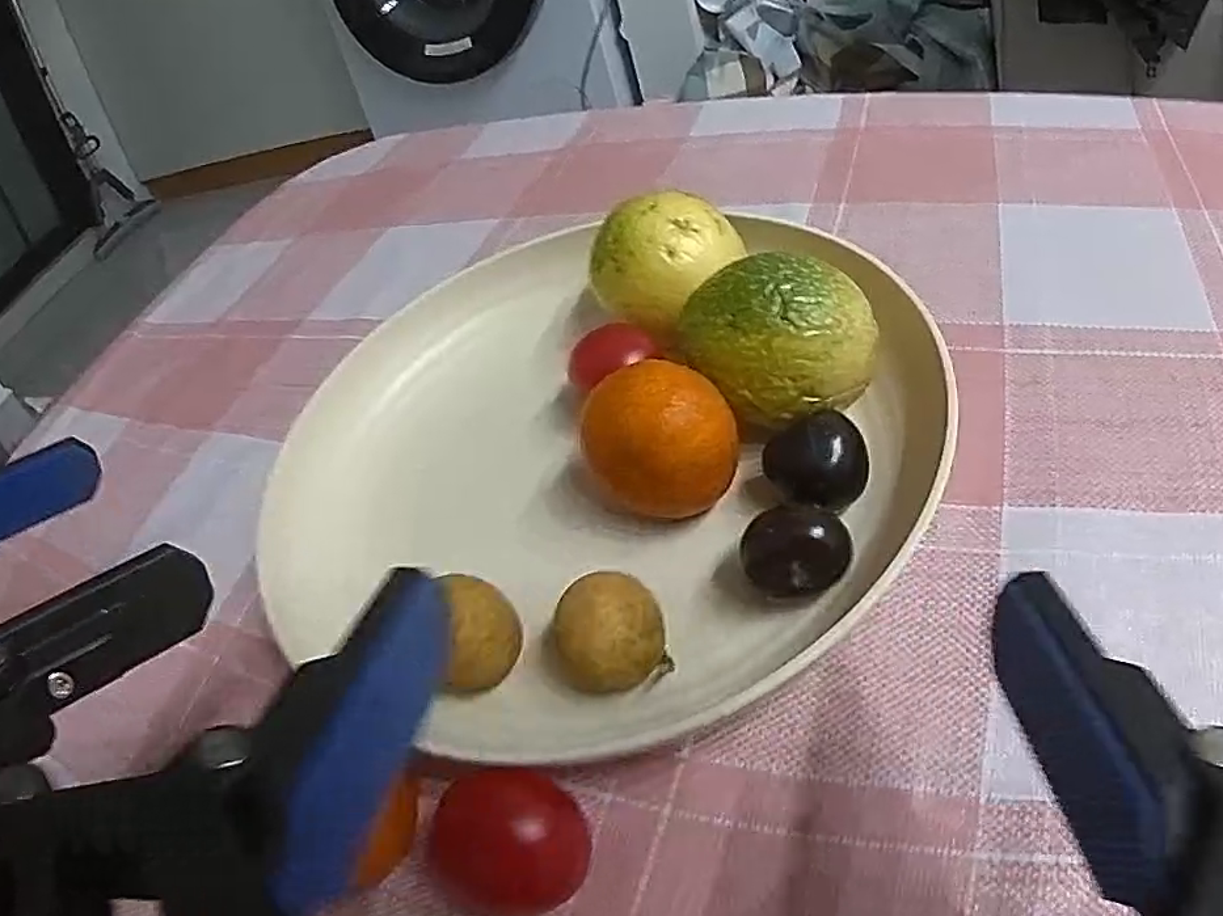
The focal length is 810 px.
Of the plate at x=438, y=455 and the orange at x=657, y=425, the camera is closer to the orange.
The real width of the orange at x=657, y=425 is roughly 4 centimetres.
